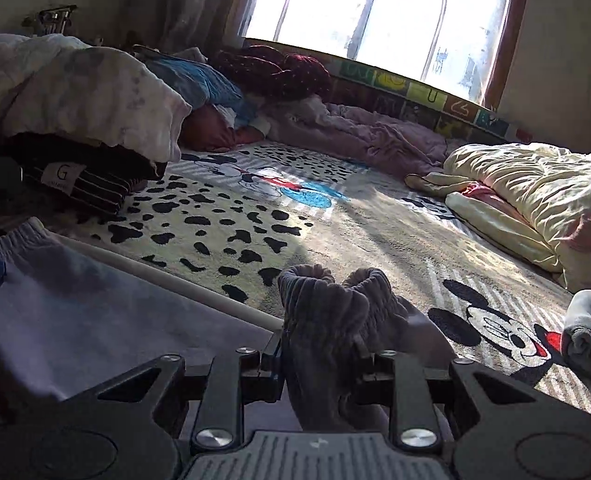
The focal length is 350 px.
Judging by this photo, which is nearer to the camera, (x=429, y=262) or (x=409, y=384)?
(x=409, y=384)

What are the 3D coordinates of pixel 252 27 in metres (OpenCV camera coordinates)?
(-0.242, -1.124, 1.580)

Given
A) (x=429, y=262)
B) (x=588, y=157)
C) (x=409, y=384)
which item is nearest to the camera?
(x=409, y=384)

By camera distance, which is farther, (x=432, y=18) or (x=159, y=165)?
(x=432, y=18)

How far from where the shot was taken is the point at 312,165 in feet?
3.12

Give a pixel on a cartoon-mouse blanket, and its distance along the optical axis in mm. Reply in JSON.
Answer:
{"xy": [367, 229], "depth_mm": 548}

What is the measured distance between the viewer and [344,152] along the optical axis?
117.6 centimetres

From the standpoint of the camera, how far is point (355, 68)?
4.768 feet

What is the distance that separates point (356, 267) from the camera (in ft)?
1.35

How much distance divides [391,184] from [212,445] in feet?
3.38

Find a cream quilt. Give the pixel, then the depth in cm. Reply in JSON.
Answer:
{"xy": [577, 196], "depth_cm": 58.1}

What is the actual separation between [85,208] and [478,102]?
1632 millimetres

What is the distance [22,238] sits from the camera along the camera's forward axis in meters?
0.22

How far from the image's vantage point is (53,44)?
0.943ft

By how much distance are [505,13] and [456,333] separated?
1.70 m

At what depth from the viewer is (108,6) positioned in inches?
57.93

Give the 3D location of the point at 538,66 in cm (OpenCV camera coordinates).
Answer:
(115.0, -86.2, 121.9)

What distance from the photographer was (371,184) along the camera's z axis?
3.028 ft

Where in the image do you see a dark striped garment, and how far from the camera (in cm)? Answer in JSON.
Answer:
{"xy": [64, 177], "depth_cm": 33.5}

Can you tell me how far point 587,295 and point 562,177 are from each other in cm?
41.7
